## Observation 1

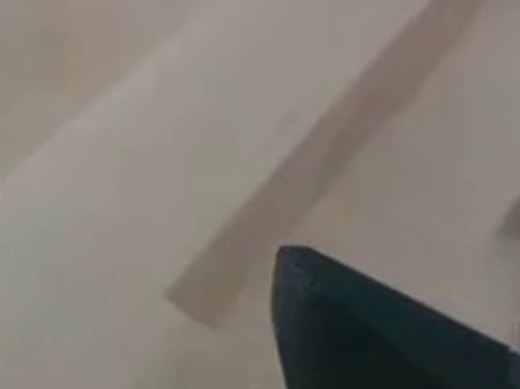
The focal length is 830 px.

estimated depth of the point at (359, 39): 22.4 centimetres
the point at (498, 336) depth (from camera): 17.5 centimetres
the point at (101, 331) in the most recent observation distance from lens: 15.9 centimetres
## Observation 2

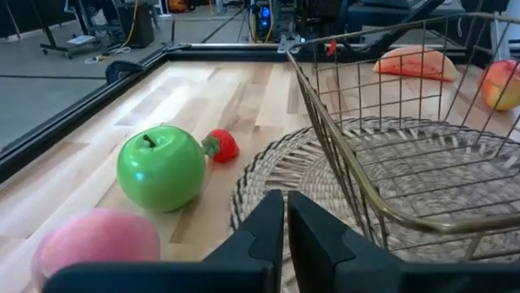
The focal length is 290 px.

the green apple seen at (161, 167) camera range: 23.1 centimetres
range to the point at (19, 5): 328.3 centimetres
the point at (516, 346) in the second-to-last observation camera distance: 17.3 centimetres
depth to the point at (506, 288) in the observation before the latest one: 18.0 centimetres
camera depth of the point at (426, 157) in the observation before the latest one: 20.0 centimetres
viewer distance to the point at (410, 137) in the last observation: 33.8 centimetres
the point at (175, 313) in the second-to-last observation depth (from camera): 16.5 centimetres
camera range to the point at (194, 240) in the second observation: 23.8 centimetres
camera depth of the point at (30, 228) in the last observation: 26.3 centimetres
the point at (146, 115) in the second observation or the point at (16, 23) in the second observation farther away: the point at (16, 23) in the second observation
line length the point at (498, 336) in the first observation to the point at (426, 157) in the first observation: 4.4 centimetres
